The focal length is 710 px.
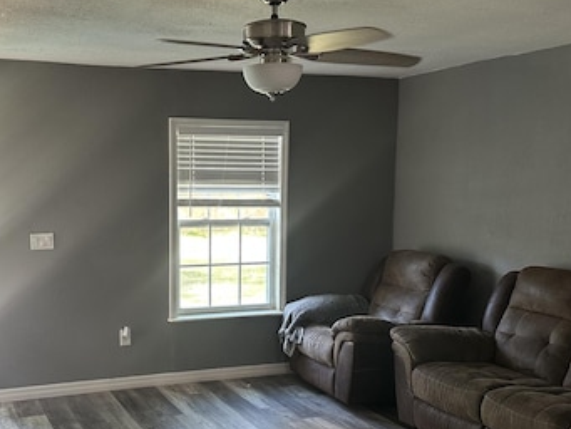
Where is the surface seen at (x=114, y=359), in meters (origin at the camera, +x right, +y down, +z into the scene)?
(-1.32, 1.13, 5.36)

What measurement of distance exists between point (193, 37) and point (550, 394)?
9.33 feet

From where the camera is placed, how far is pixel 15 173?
16.2 feet

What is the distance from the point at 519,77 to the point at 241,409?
119 inches

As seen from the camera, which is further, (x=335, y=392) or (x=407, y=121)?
(x=407, y=121)

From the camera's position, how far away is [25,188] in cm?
498

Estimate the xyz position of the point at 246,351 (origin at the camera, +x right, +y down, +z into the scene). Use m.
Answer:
(-0.32, 1.14, 5.88)

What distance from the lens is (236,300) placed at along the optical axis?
19.3ft

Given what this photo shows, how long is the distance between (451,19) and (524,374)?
7.17ft

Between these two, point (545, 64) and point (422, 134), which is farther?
point (422, 134)

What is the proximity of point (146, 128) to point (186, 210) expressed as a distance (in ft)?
2.36

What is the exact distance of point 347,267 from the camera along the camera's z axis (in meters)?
6.27

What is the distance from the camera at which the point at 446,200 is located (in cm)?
588

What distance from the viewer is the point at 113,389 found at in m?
5.32

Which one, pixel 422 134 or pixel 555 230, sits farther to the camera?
pixel 422 134

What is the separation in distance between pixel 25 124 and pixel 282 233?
88.2 inches

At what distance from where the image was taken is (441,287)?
17.7 feet

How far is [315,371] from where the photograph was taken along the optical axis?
5480 mm

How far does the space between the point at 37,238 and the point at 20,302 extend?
484mm

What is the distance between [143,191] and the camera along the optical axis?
543 cm

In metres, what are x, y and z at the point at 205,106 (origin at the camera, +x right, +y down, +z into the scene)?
(-0.64, -0.85, 5.62)
